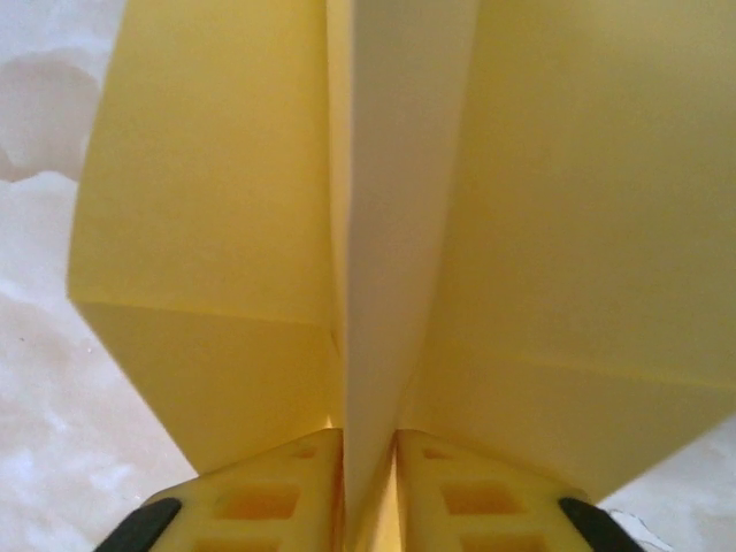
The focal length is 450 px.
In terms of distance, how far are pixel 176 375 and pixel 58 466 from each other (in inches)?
2.20

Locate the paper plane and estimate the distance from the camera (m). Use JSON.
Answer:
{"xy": [553, 230], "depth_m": 0.088}

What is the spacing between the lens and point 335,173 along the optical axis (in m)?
0.087

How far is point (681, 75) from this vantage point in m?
0.079

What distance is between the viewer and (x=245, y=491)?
2.74 inches

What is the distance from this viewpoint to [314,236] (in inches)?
3.67

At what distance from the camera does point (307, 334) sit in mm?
99

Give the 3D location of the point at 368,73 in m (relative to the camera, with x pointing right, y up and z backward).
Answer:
(0.000, 0.035, -0.077)

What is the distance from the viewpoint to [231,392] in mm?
105

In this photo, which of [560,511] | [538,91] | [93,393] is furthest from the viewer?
[93,393]

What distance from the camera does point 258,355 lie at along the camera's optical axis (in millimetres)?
101

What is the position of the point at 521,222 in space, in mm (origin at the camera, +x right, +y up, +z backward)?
(30, 11, -88)

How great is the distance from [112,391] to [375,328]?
75 millimetres

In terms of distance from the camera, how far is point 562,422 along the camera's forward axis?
96mm

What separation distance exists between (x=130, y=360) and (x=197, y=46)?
72 millimetres

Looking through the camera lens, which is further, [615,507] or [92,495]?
[92,495]

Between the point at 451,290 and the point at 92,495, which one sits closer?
the point at 451,290
